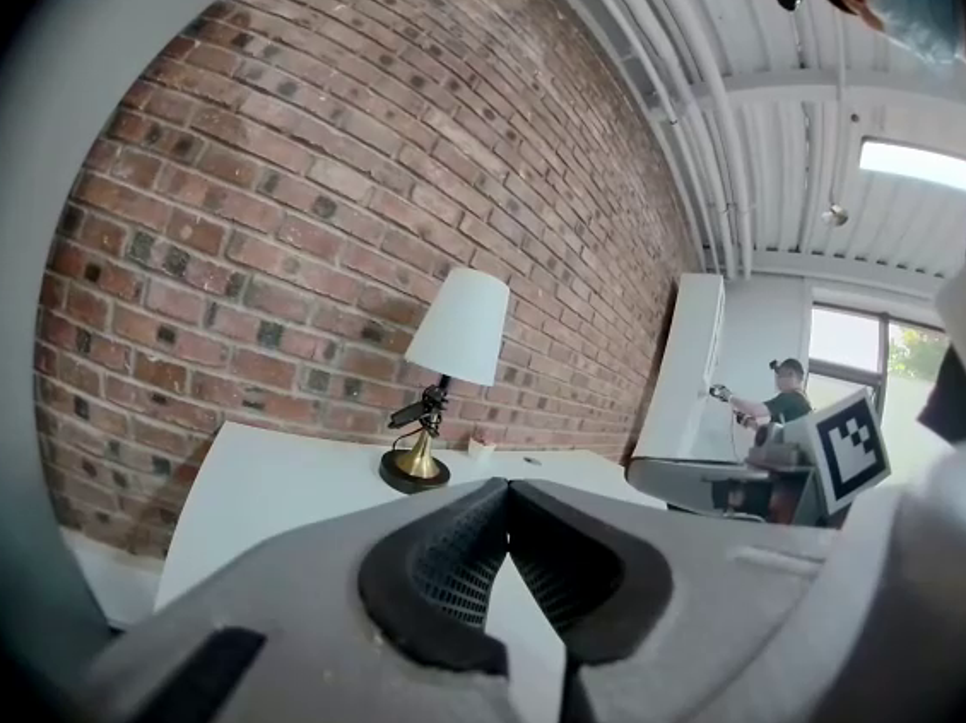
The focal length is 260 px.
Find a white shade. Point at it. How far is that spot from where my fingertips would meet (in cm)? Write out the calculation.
Where the fingertips would meet: at (525, 472), depth ≈ 11.0 cm
White shade: at (457, 342), depth ≈ 38.4 cm
Forward = object depth − fingertip depth = 38.4 − 11.0 = 27.4 cm
Right of the fingertips ≈ -8.4 cm
Down from the fingertips ≈ -7.0 cm
Straight-line distance = √(forward² + right² + down²) = √(27.4² + (-8.4)² + (-7.0)²) = 29.5 cm
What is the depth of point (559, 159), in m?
0.689
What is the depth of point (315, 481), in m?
0.307
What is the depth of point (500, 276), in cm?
63.1
